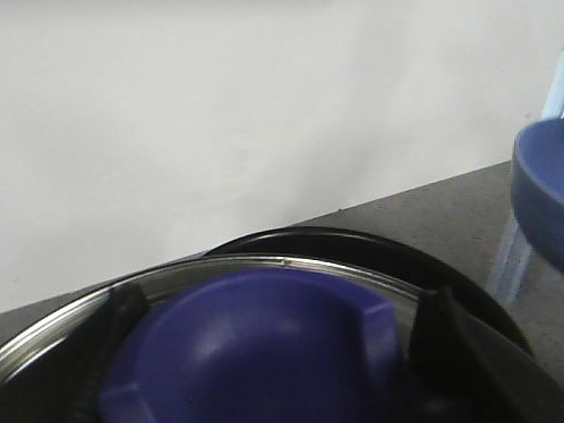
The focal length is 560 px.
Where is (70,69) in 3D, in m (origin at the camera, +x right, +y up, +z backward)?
(-0.148, 0.100, -0.388)

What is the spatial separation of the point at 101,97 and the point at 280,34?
160mm

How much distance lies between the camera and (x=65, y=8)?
14.44 inches

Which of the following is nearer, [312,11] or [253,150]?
[312,11]

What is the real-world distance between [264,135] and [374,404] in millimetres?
430

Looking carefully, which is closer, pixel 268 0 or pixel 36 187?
pixel 36 187

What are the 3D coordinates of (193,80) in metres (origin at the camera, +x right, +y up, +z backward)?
(-0.072, 0.106, -0.444)

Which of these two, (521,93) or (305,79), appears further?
(521,93)

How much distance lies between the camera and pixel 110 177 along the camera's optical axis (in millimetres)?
446

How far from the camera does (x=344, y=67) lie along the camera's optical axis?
525mm

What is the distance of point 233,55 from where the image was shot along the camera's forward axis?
45.4 centimetres

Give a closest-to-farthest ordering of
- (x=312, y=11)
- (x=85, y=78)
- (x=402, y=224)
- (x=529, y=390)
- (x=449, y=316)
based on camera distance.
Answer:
(x=529, y=390), (x=449, y=316), (x=85, y=78), (x=312, y=11), (x=402, y=224)

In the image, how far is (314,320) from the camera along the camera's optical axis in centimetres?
10.1

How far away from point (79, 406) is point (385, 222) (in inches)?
21.68

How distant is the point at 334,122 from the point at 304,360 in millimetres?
471

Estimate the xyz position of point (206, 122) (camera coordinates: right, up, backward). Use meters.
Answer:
(-0.064, 0.076, -0.470)

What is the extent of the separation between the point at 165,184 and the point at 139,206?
2.8cm

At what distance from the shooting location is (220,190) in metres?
0.51

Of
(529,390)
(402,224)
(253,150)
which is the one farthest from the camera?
(402,224)

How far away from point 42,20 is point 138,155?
0.411 feet

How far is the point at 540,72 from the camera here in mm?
711

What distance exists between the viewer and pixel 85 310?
183mm

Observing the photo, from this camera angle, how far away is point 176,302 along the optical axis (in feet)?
0.32
